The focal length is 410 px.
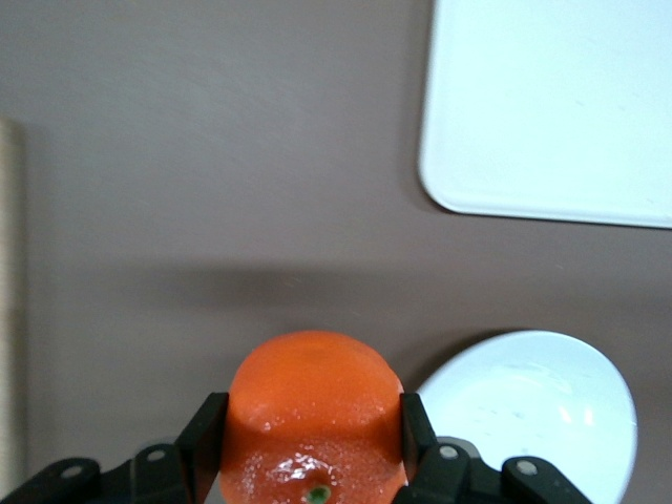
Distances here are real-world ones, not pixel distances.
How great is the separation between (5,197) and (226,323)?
0.15 m

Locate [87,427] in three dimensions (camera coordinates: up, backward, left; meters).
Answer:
(-0.114, -0.268, 0.168)

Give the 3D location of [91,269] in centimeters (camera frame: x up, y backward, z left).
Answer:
(-0.8, -25.5, 15.6)

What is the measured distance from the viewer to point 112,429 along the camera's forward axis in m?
0.27

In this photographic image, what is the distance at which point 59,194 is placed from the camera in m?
0.24

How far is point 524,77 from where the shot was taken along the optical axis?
0.30m

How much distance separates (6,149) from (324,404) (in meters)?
0.23

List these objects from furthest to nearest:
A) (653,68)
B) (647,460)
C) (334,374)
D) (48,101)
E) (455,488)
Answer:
(647,460) → (653,68) → (48,101) → (334,374) → (455,488)

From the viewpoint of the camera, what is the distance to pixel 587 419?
35.5 cm

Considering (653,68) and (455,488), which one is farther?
(653,68)

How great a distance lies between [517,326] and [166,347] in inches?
10.64

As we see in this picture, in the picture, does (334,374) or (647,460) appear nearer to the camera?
(334,374)

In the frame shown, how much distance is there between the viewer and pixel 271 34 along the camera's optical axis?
259 millimetres

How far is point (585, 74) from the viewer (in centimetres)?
30.9

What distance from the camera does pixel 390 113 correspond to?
284 millimetres

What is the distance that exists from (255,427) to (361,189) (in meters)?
0.19

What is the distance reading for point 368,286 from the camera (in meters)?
0.30

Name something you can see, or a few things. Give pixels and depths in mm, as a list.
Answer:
- orange (312,415): 133 mm
- plate (541,411): 350 mm
